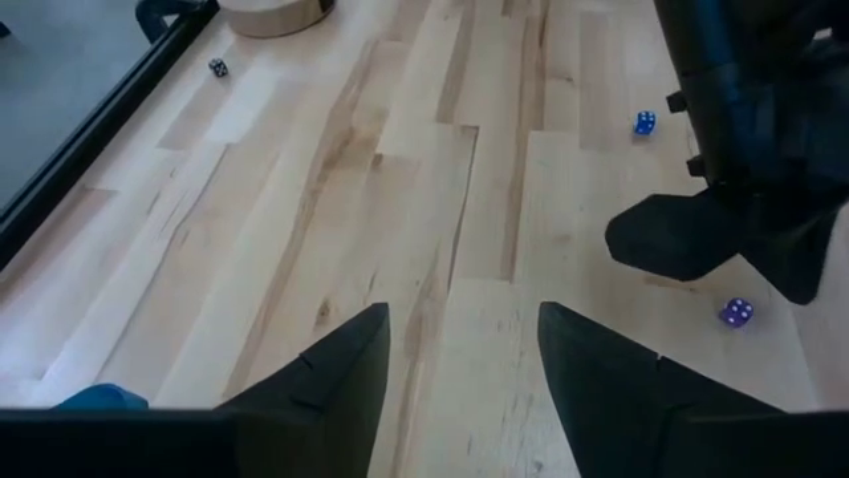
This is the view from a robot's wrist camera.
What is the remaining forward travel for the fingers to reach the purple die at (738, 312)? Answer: ~13.7 cm
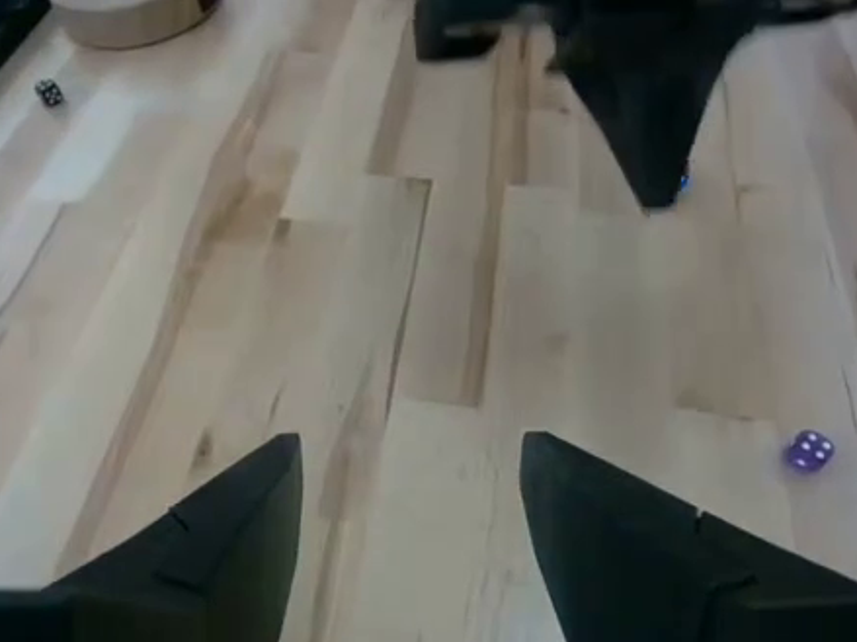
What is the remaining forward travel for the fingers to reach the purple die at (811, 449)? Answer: ~13.8 cm
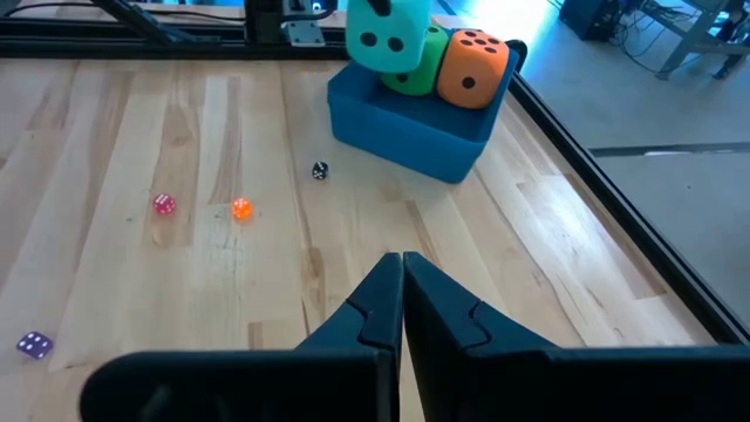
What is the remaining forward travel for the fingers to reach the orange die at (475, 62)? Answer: ~42.6 cm
